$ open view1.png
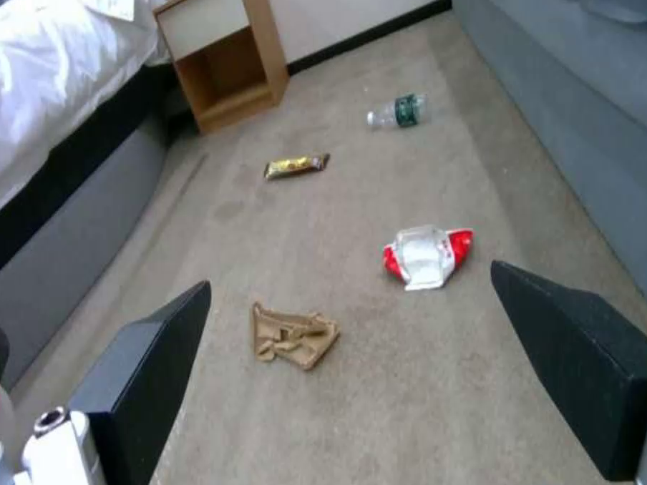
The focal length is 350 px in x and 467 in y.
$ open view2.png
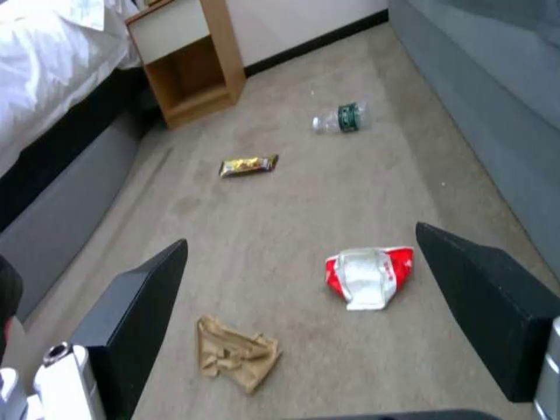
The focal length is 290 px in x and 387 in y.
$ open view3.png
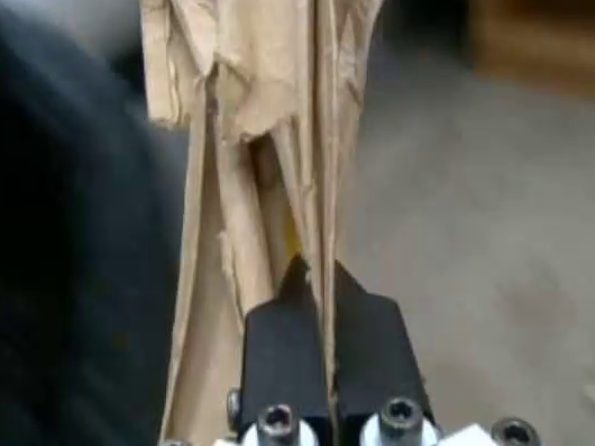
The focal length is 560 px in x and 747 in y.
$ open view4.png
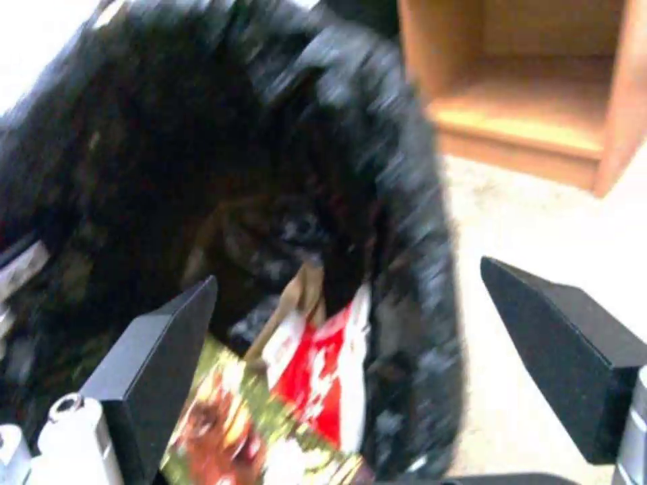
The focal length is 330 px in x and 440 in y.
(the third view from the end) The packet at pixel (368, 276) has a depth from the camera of 20 inches.
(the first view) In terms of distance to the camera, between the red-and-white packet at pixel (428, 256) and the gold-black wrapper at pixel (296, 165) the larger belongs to the gold-black wrapper.
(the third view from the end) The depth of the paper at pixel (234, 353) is 19 inches.
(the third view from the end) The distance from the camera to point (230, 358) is 20 inches.
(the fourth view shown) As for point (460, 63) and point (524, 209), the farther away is point (460, 63).
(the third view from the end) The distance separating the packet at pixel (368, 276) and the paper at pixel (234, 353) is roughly 10 inches.
